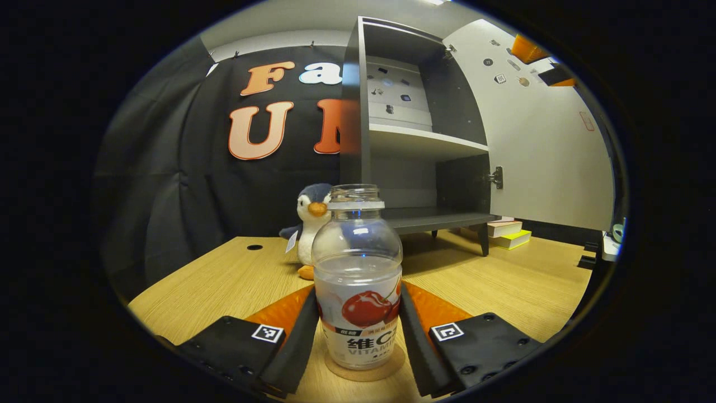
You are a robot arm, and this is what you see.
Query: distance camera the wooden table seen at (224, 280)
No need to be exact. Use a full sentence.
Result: The wooden table seen at (224, 280) is at a depth of 0.27 meters.
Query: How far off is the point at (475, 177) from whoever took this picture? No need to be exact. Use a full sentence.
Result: The distance from the camera to the point at (475, 177) is 0.42 meters.
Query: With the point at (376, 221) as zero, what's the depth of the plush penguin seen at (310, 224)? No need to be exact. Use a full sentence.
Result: With the point at (376, 221) set to zero depth, the plush penguin seen at (310, 224) sits at 0.24 meters.
